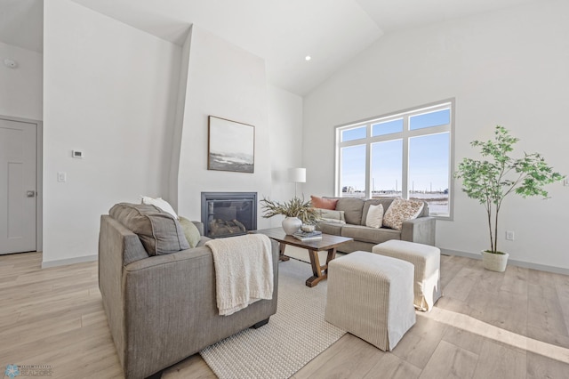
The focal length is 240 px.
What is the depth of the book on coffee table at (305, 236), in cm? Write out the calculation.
Endpoints: (292, 236), (322, 236)
True size ≈ 32.6 cm
Size in pixels = 322 - 292 = 30 px
Depth = focal length * true size / size in pixels = 240 * 32.6 / 30 = 260.8 cm
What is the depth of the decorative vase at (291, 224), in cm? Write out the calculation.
Endpoints: (281, 224), (302, 224)
True size ≈ 23.5 cm
Size in pixels = 302 - 281 = 21 px
Depth = focal length * true size / size in pixels = 240 * 23.5 / 21 = 268.6 cm
